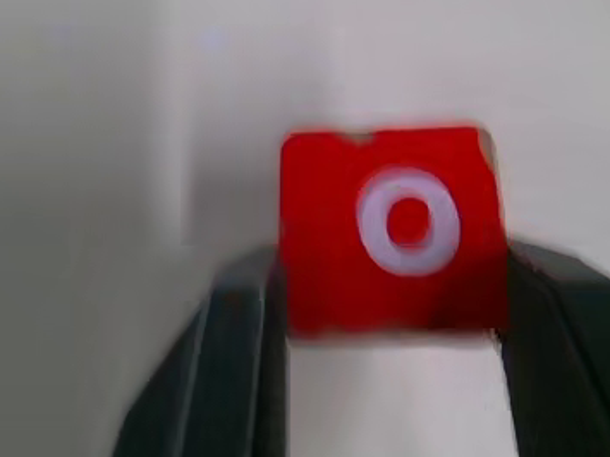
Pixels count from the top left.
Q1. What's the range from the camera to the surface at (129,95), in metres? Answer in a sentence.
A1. From the viewpoint of this photo, the surface at (129,95) is 0.173 m away.

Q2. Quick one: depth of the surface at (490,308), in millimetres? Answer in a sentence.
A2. The surface at (490,308) is at a depth of 95 mm.

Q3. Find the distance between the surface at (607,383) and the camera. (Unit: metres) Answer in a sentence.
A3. The z-distance from the camera to the surface at (607,383) is 0.066 m.

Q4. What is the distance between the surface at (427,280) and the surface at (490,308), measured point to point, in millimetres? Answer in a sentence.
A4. The surface at (490,308) lies at a distance from the surface at (427,280) of about 9 mm.

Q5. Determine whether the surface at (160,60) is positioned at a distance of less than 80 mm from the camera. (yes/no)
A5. No.

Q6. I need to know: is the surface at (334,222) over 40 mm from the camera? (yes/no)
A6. Yes.

